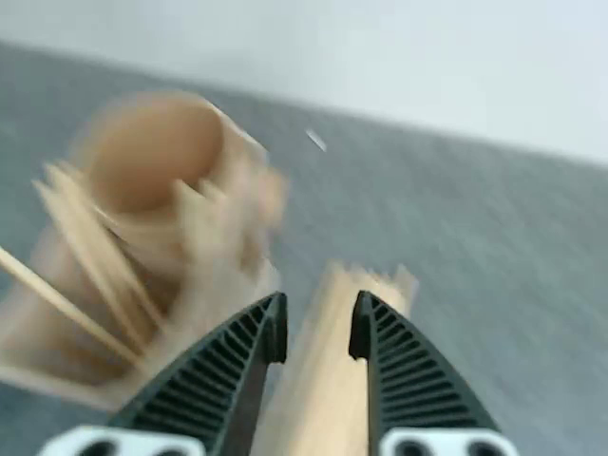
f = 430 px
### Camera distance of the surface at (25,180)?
approximately 48.2 cm

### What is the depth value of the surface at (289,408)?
approximately 32.1 cm

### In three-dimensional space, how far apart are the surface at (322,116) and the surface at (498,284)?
approximately 29.4 cm

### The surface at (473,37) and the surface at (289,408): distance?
approximately 38.0 cm

